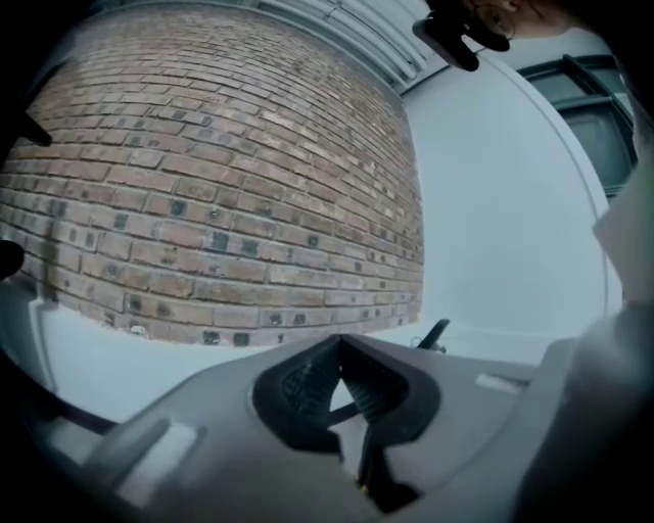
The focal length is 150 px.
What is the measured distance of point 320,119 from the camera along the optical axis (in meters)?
0.494

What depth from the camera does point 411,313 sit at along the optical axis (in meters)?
0.758

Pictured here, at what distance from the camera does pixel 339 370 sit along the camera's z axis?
0.321 ft

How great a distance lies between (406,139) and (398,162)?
0.394m

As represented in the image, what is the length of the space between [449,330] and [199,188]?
1.176m

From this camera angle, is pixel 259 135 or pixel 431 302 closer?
pixel 259 135

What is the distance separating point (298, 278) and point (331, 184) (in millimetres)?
339

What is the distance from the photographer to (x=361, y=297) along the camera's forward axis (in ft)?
1.814

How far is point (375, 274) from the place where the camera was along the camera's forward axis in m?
0.605

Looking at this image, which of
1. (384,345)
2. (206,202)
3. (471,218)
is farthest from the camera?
(471,218)

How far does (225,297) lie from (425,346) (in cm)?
41.0

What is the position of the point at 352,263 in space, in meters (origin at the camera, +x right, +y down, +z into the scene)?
(0.068, 0.012, 0.536)

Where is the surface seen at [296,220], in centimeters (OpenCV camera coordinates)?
(-10.3, -11.4, 42.9)

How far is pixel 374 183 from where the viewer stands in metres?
0.643

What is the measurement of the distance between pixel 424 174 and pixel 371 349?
4.079 ft

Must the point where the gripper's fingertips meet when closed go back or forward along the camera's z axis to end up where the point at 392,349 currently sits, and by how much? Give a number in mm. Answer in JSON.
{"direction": "back", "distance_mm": 33}

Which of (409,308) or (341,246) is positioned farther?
(409,308)

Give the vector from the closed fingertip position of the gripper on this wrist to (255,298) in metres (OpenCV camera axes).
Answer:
(-0.199, 0.044, 0.245)

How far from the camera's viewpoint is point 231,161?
32.6 cm

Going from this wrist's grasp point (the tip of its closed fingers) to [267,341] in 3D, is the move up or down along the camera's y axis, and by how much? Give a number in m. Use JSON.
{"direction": "down", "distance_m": 0.163}

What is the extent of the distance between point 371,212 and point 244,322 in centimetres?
58.4

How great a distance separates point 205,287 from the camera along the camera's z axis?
29.1 cm

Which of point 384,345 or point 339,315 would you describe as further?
point 339,315

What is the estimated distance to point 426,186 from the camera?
90.6 cm

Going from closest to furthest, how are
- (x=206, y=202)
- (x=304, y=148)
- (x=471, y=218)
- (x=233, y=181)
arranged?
(x=206, y=202) → (x=233, y=181) → (x=304, y=148) → (x=471, y=218)

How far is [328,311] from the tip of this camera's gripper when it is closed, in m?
0.378

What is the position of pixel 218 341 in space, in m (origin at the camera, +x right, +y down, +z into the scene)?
(-0.273, 0.196, 0.293)
